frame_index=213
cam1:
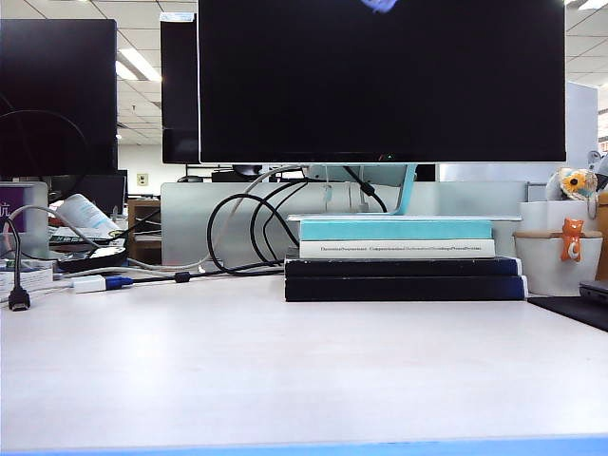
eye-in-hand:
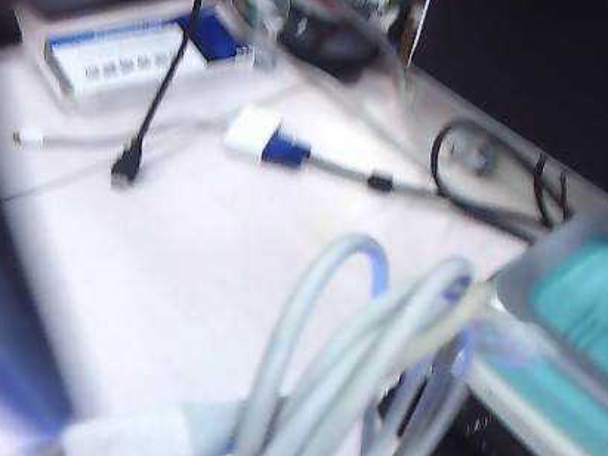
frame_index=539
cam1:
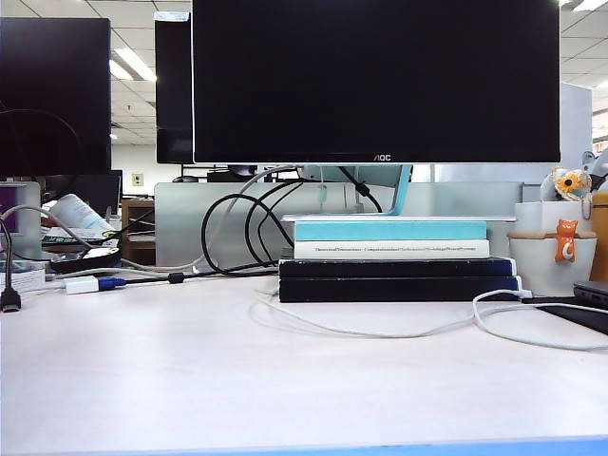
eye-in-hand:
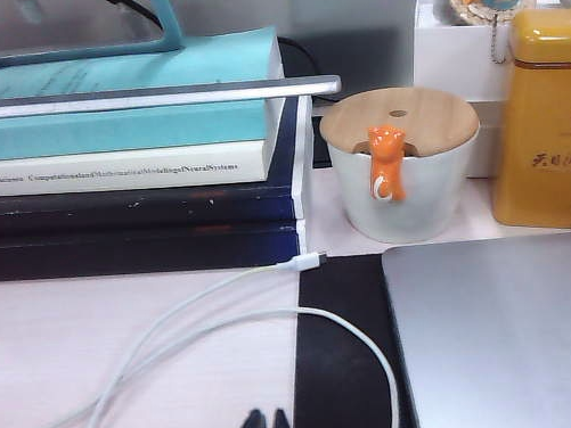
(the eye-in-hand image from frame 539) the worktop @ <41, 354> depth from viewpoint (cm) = 31
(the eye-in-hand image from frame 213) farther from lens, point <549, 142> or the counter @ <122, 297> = counter @ <122, 297>
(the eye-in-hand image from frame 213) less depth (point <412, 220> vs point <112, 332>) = point <112, 332>
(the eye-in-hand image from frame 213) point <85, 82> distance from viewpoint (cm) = 65
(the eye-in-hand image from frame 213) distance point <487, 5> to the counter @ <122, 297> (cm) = 32
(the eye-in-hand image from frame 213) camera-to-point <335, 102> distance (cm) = 72
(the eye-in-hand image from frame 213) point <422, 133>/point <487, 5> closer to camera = point <487, 5>
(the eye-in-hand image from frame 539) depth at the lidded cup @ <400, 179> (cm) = 31
